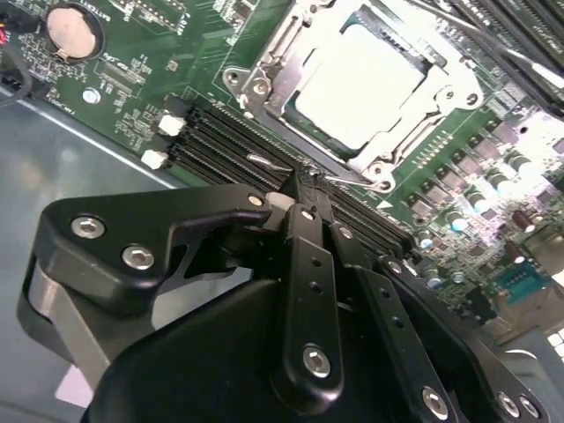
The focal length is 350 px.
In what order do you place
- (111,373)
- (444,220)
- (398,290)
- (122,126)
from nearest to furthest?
(111,373) → (398,290) → (122,126) → (444,220)

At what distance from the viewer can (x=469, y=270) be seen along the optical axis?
0.214 meters

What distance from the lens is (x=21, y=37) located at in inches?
6.04

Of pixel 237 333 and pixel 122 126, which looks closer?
pixel 237 333

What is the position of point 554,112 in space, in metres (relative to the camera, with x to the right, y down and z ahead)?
(0.121, -0.043, 0.153)

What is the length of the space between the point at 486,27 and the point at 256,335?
5.94 inches

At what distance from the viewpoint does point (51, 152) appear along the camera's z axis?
0.170 m

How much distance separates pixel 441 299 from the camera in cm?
22.9

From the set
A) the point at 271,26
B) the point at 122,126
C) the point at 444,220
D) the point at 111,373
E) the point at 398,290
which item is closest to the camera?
the point at 111,373

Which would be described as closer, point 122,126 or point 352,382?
point 352,382

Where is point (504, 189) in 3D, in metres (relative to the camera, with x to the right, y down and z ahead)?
(0.112, -0.010, 0.172)

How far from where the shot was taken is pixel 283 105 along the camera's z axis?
15.7cm

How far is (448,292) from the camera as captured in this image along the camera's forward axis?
0.739 ft

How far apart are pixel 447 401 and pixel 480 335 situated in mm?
179

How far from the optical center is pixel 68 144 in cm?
16.8

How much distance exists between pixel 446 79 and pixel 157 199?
0.130 meters

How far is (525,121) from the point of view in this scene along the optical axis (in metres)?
0.162

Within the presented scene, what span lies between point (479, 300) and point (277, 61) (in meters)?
0.185

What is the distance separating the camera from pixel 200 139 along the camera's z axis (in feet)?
0.562

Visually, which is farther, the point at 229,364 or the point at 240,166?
the point at 240,166

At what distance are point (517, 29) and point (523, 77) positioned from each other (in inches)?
0.81

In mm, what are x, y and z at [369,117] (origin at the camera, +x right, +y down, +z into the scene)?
(40, -42, 158)

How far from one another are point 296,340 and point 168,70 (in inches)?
5.47
